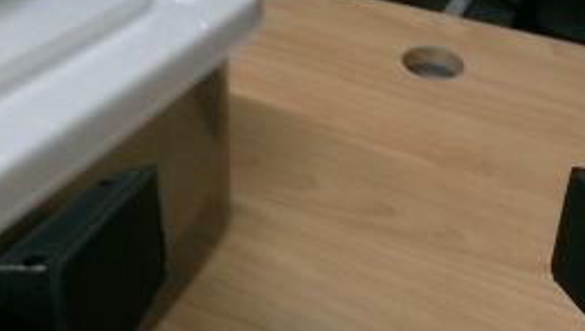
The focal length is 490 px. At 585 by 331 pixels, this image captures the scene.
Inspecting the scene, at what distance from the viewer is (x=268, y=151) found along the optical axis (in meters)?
0.32

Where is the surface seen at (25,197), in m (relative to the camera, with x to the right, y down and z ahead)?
(-0.064, 0.008, 0.120)

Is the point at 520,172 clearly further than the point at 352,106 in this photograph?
No

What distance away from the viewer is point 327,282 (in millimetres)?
245

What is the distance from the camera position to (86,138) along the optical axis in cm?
13.1

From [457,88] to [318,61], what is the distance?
4.34 inches

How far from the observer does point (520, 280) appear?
242 mm

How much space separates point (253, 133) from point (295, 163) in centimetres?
4.1

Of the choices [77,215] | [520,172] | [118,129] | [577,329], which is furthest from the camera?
[520,172]

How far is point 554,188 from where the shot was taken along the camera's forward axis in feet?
0.94

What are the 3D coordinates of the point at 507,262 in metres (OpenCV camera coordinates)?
(0.112, 0.051, 0.251)

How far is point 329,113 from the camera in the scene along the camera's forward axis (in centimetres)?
34.4

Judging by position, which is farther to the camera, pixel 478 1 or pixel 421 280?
pixel 478 1

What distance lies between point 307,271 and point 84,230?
197mm

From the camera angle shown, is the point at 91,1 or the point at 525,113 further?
the point at 525,113

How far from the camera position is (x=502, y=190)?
28.8 centimetres

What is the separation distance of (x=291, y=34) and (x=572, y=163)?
0.797ft

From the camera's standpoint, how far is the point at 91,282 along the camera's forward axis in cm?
6.1

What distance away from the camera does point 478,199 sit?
28.3 cm

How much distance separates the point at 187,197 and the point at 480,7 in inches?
72.37

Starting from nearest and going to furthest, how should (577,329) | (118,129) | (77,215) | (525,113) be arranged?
(77,215) < (118,129) < (577,329) < (525,113)

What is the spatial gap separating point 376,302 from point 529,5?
0.87 meters

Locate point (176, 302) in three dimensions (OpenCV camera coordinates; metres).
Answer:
(-0.056, 0.067, 0.238)
